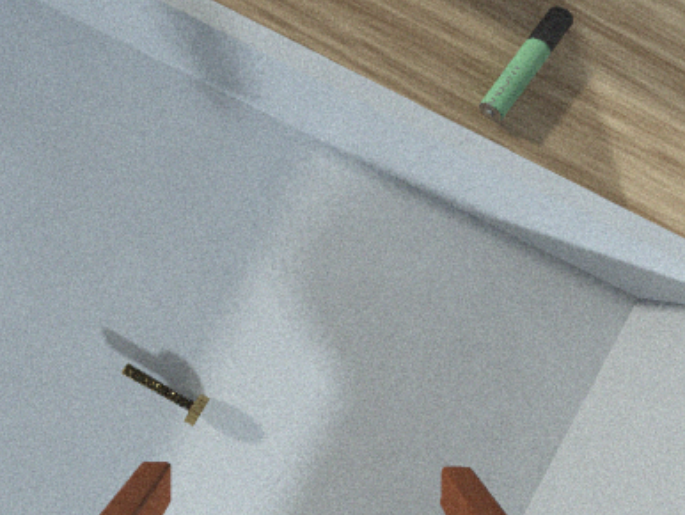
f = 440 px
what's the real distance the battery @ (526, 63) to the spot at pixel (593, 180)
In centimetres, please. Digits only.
5.5
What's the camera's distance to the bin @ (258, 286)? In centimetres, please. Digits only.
17.2
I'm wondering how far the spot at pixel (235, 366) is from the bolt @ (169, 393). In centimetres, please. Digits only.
2.7
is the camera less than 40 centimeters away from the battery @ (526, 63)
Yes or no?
Yes
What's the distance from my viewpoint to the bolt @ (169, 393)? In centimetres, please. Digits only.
16.3
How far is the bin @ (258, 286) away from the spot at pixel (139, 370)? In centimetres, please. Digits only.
5.6
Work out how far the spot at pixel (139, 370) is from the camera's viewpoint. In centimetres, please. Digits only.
16.3
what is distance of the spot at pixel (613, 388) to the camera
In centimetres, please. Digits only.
17.6
